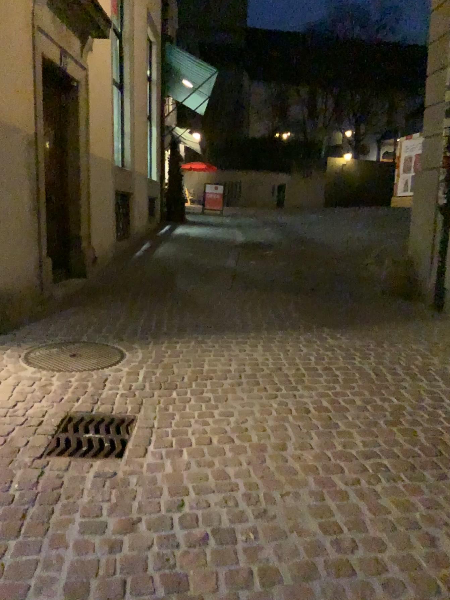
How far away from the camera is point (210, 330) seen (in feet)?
14.7

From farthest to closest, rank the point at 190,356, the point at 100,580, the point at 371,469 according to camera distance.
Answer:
the point at 190,356 > the point at 371,469 > the point at 100,580

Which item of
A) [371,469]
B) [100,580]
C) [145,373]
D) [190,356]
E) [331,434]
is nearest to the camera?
[100,580]

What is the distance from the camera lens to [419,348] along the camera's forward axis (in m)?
4.13

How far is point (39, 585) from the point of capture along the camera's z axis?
67.7 inches

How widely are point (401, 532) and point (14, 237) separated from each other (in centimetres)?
375

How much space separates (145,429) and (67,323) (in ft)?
6.74

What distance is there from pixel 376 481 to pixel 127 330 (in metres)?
2.64

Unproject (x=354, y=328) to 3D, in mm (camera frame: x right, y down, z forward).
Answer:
(1116, 247, 4609)

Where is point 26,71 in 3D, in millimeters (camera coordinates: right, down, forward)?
(-1633, -1881, 4408)

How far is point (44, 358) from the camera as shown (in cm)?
380

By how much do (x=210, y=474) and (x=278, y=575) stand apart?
679 mm

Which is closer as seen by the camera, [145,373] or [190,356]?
[145,373]

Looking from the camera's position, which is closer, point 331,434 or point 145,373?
point 331,434

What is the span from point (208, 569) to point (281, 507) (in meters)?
0.45

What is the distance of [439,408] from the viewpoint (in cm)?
306

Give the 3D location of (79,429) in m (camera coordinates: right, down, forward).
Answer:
(-0.76, 0.68, 2.81)

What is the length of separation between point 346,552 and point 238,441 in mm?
910

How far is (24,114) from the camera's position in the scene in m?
4.41

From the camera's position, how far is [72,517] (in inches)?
81.4

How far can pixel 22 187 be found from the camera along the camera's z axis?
4501 mm

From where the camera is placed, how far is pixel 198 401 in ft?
10.5
